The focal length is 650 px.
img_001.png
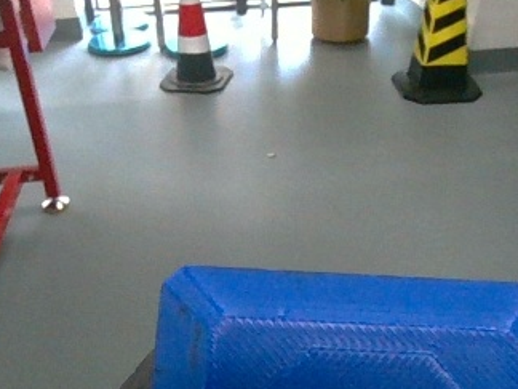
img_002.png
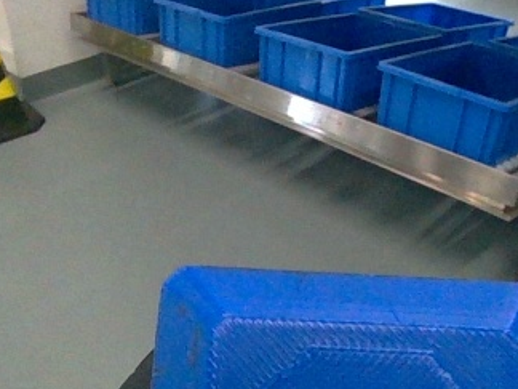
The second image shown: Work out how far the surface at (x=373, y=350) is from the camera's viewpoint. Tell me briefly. It's about 6.4 cm away.
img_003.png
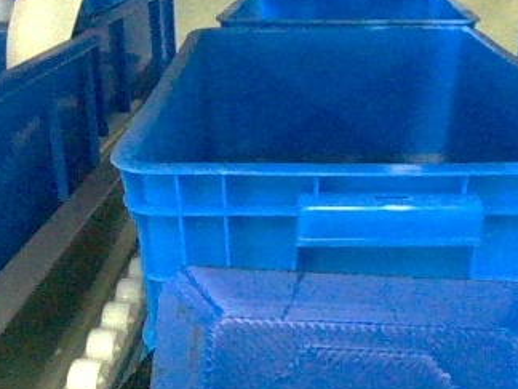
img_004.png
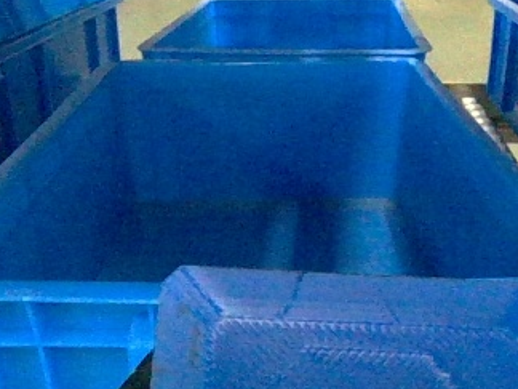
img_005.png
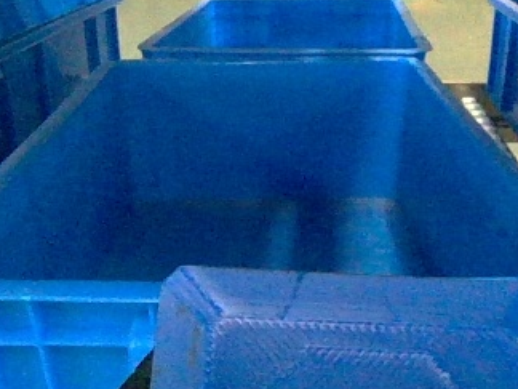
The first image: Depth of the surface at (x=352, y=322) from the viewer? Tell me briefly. Somewhere near 6.4 cm.
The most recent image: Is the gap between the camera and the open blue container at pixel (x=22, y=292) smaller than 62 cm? Yes.
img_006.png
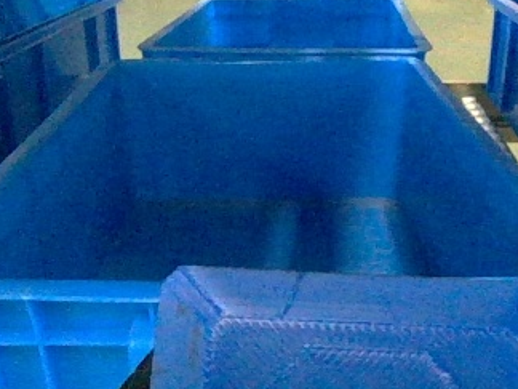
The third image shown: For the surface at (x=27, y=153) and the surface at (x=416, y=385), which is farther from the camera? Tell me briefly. The surface at (x=27, y=153) sits farther back.
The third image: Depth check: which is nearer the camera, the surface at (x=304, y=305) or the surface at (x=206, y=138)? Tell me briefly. The surface at (x=304, y=305) is closest.
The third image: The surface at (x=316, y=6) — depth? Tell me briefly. Looks like 116.3 cm.
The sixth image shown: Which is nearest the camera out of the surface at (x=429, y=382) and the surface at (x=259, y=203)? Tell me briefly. The surface at (x=429, y=382) is closer to the camera.
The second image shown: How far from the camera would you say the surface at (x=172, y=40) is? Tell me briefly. Its depth is about 224.6 cm.
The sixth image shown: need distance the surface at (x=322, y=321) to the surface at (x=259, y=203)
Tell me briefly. 64.3 cm or so.
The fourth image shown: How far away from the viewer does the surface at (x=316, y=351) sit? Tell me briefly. Roughly 6.1 cm.
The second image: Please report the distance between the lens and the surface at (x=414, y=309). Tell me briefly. Maybe 6.7 cm.
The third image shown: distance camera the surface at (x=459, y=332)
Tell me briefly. Approximately 6.3 cm.
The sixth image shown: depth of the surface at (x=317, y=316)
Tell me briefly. Depth: 6.2 cm.
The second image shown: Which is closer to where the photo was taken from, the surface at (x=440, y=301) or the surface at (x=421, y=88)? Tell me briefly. The surface at (x=440, y=301), I think.
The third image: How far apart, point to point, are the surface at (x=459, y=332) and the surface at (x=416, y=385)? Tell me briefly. It's about 0.7 cm.
